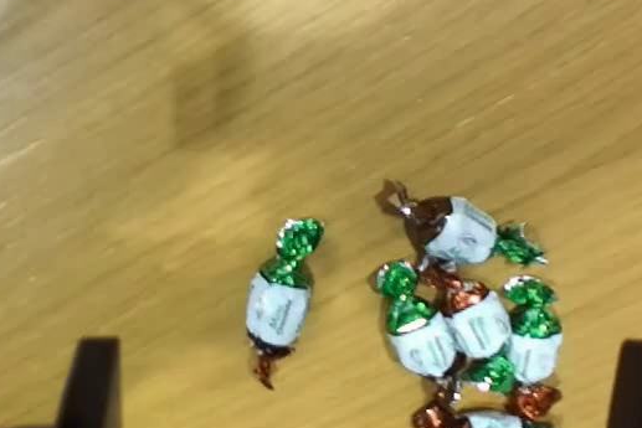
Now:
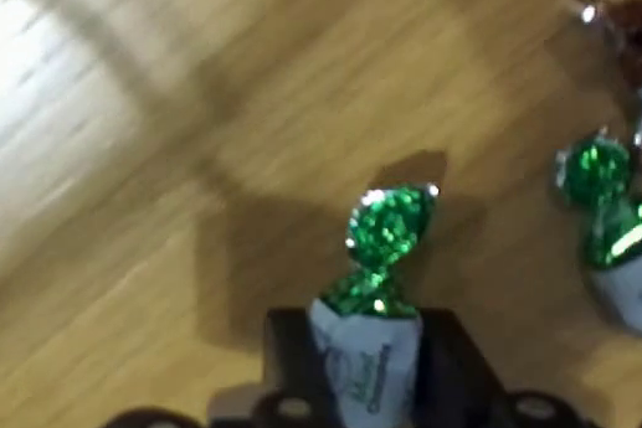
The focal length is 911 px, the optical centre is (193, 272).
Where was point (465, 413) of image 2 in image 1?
on the gripper
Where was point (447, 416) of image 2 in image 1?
on the gripper
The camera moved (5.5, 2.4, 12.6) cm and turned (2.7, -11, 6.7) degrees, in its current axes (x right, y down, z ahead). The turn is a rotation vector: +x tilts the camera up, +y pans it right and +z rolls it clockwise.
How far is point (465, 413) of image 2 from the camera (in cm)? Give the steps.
Same point in image 1: it moves with the camera, so can't triangulate
Estimated depth ~ 13.6 cm
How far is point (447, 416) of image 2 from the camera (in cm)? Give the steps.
Same point in image 1: it moves with the camera, so can't triangulate
Estimated depth ~ 14.4 cm
